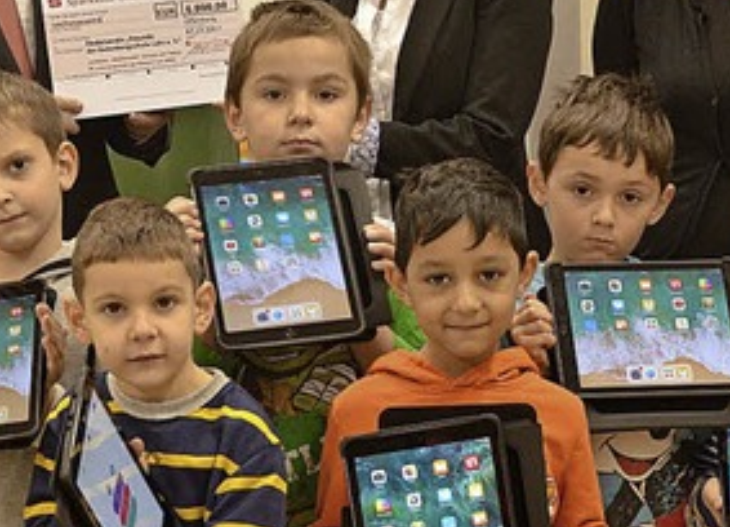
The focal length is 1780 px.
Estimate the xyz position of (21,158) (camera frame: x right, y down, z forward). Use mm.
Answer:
(-459, -140, 2375)

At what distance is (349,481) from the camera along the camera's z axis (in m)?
2.10

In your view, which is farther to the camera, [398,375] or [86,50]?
[86,50]

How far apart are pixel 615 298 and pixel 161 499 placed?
650mm

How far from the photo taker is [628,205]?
8.07ft

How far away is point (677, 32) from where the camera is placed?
2.79 metres

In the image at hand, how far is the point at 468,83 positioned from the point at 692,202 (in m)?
0.40

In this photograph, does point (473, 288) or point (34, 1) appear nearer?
point (473, 288)

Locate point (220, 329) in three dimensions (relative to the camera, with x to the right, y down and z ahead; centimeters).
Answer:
(-18, 8, 223)

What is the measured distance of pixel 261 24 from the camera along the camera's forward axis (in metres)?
2.49

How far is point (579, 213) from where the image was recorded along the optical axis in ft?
8.03

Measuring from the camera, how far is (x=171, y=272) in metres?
2.15

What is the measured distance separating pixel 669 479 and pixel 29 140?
3.18 feet

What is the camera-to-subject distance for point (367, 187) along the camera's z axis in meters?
2.56

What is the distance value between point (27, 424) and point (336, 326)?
40cm

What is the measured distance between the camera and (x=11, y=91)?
2416mm

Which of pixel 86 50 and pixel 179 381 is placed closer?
pixel 179 381

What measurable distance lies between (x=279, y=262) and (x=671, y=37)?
0.86 m

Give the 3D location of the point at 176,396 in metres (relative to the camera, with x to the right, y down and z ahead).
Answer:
(-0.23, 0.16, 2.17)

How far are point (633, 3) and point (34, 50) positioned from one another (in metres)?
0.97

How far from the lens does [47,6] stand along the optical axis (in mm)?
2780
